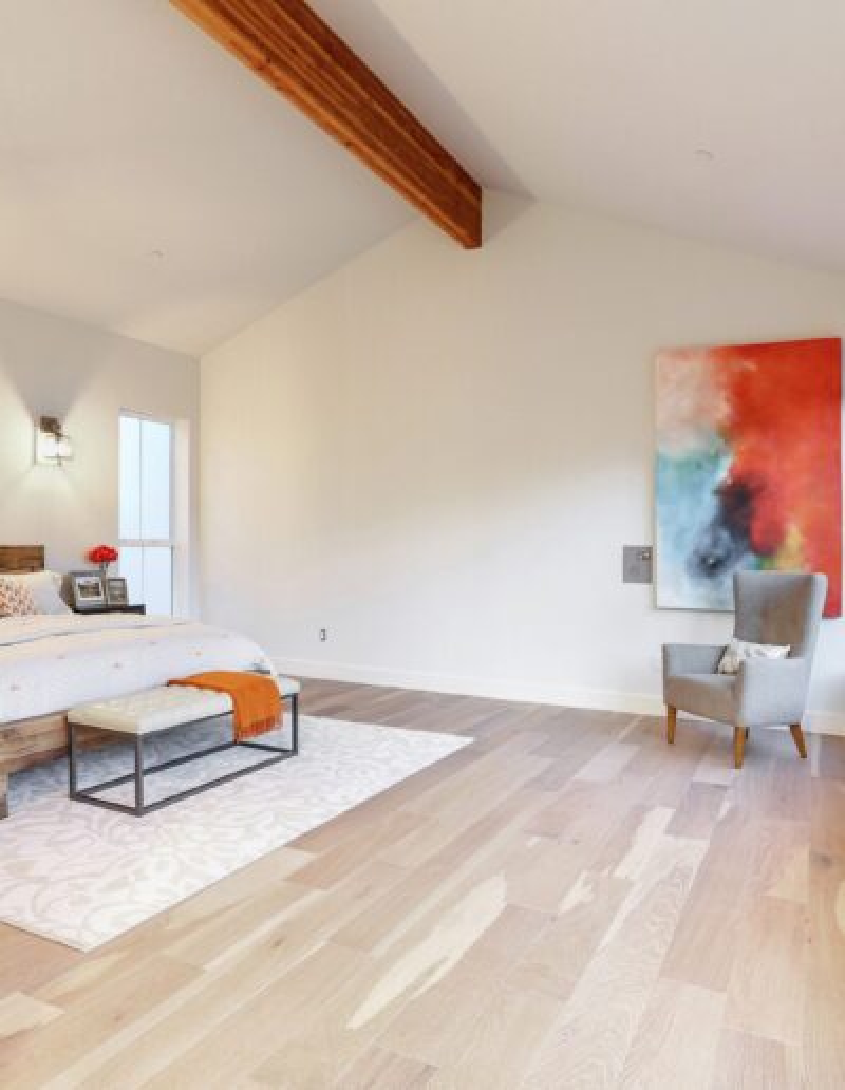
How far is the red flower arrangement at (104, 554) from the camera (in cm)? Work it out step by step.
Edge pixels: (85, 555), (119, 555)
True span: about 25.2 cm
Span in the image = 119 - 85 = 34 px
Focal length: about 820 px
Distance = focal length * true span / span in the image = 820 * 25.2 / 34 = 607.8 cm
